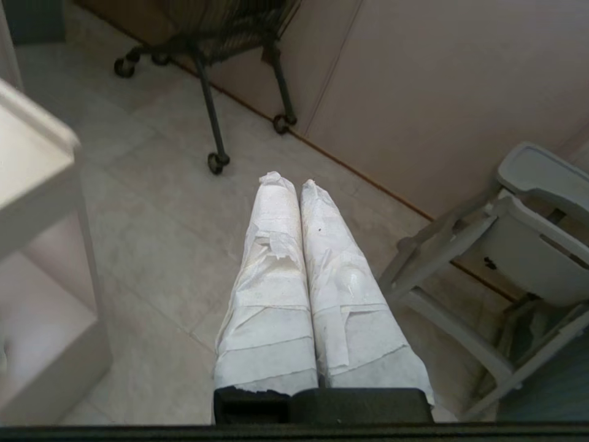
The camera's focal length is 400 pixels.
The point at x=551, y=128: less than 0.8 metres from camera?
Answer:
No.
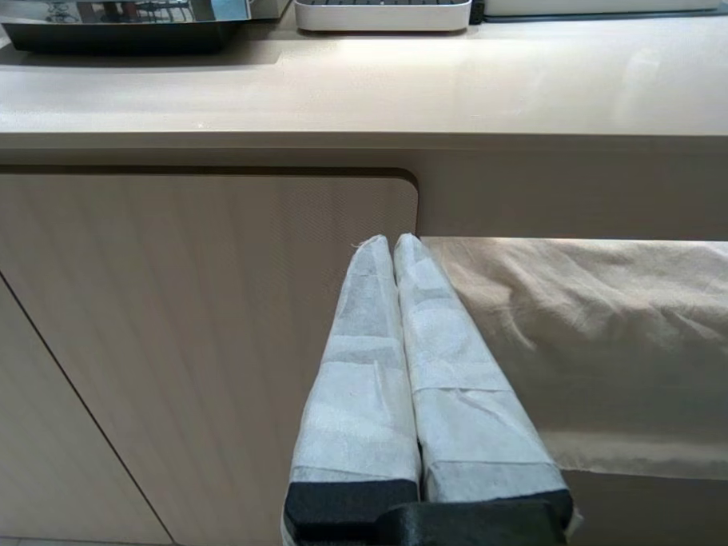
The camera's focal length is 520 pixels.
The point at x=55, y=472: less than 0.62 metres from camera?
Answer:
No.
